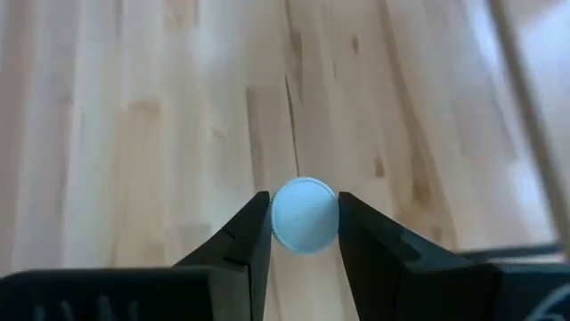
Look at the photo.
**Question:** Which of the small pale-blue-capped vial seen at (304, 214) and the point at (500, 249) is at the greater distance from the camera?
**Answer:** The point at (500, 249)

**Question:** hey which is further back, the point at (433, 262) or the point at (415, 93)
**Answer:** The point at (415, 93)

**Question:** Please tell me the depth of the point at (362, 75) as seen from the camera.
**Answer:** 31.9 cm

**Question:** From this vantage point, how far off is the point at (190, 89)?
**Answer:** 30.7 cm

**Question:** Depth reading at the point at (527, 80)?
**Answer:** 32.4 cm

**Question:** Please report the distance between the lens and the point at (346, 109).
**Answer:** 30.8 cm

